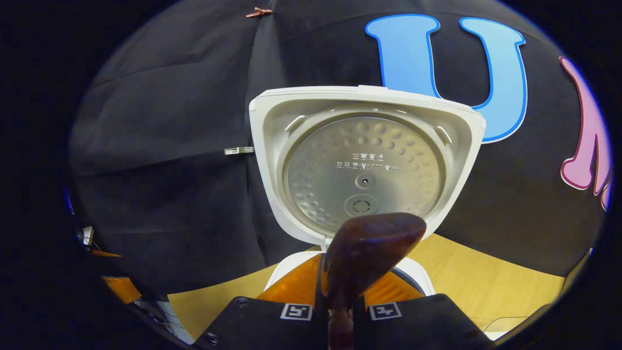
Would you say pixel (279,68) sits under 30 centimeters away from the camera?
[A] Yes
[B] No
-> B
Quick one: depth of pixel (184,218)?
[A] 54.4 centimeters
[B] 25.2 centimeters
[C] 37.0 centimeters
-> A
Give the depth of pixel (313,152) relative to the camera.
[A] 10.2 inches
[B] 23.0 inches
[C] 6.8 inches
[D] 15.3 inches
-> C
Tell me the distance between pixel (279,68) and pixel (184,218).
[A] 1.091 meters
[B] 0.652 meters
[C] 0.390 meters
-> B
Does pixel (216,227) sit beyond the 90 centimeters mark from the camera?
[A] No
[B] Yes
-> A
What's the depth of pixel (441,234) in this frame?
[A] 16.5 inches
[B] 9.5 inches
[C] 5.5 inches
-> A
